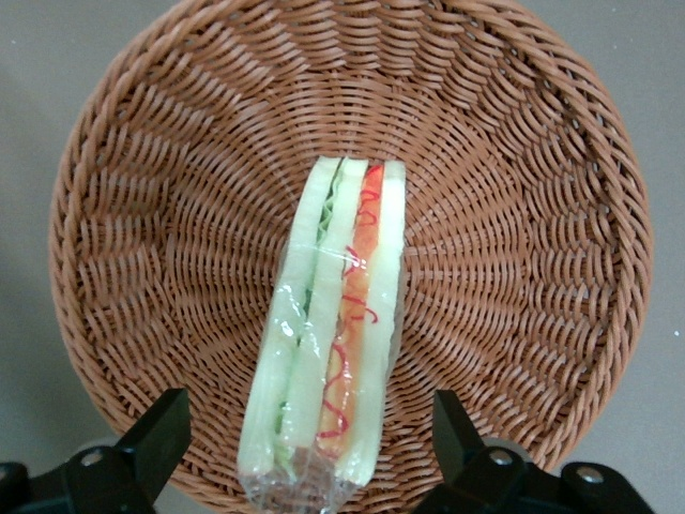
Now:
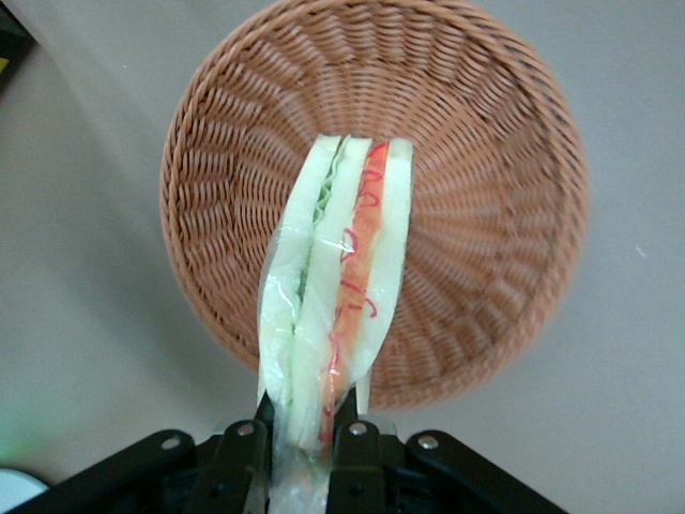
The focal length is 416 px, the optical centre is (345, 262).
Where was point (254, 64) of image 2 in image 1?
[206, 57]
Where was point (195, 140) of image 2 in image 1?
[111, 157]
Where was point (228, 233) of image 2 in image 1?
[154, 286]
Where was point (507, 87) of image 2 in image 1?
[552, 122]
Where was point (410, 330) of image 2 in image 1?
[396, 421]
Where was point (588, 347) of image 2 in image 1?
[607, 441]
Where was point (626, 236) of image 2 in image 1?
[659, 311]
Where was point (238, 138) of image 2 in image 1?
[176, 158]
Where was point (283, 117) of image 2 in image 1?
[242, 134]
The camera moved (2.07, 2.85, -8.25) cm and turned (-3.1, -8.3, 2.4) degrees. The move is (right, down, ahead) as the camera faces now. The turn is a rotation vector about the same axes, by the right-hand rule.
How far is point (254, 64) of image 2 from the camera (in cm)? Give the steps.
In image 1: (206, 57)
Lens distortion: small
Corrected for the turn = (206, 57) rotated by (3.1, 8.3, -2.4) degrees = (259, 42)
Disparity in y = 42 − 64 = -22 px
Pixels from centre = 42 − 262 = -220 px
Depth = (focal length × move down − pixels from centre × move ahead) ÷ disparity = (416 × 2.85 − (-220) × (-8.25)) ÷ (-22) = (1185.6 − 1815) ÷ (-22) = -629.4 ÷ (-22) = 28.6 cm
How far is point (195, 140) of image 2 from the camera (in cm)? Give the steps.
In image 1: (111, 157)
Lens distortion: small
Corrected for the turn = (111, 157) rotated by (3.1, 8.3, -2.4) degrees = (178, 149)
Disparity in x = 178 − 195 = -17 px
Pixels from centre = 178 − 345 = -167 px
Depth = (focal length × move right − pixels from centre × move ahead) ÷ disparity = (416 × 2.07 − (-167) × (-8.25)) ÷ (-17) = (861.12 − 1377.75) ÷ (-17) = -516.63 ÷ (-17) = 30.4 cm
